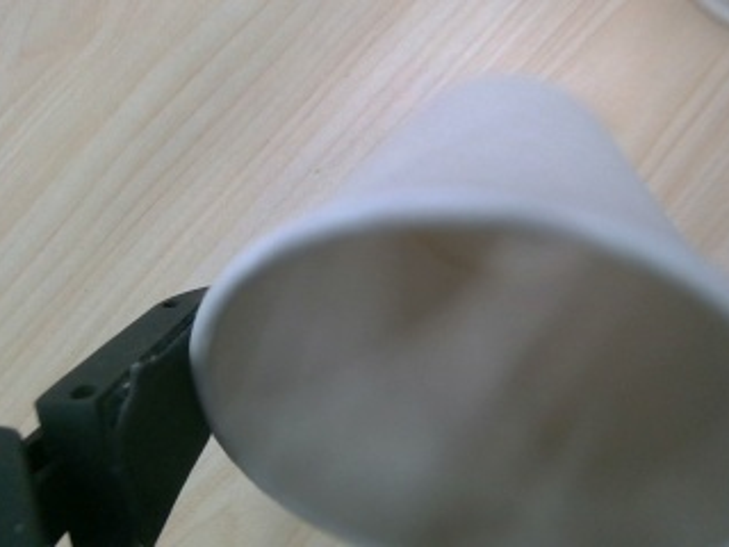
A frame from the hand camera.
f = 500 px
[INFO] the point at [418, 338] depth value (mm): 112
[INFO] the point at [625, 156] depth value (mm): 157
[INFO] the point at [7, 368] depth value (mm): 184
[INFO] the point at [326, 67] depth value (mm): 173
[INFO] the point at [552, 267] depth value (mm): 108
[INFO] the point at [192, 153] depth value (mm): 178
